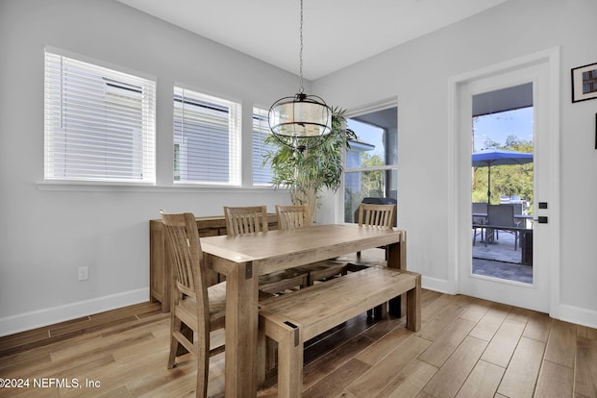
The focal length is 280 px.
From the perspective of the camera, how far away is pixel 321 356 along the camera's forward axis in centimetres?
197

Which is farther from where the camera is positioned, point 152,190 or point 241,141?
point 241,141

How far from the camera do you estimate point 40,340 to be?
220cm

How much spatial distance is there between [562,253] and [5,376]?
168 inches

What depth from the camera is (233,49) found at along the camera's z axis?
3742 mm

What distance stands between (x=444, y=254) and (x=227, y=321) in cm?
270

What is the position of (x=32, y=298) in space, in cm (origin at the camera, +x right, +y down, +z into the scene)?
(-224, 84, 242)

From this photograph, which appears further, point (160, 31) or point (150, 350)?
point (160, 31)

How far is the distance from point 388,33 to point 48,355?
440cm

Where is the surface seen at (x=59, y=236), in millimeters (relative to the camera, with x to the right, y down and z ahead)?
(-2117, 336, 2539)

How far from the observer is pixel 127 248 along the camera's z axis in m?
2.92

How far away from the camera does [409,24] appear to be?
10.5 feet

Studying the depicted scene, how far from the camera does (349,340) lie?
85.6 inches

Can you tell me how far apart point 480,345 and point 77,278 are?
3430mm

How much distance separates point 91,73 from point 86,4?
24.4 inches

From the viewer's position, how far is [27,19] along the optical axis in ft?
7.85

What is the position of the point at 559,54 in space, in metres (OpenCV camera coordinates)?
(2.33, -1.29, 2.49)

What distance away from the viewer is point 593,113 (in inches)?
92.4

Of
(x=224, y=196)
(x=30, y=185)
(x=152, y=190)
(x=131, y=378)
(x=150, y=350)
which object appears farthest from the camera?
(x=224, y=196)

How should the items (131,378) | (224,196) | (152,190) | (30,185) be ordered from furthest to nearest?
(224,196), (152,190), (30,185), (131,378)

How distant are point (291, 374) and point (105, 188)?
2496 mm

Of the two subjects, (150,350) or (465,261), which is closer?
(150,350)

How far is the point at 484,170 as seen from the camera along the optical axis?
3080 millimetres
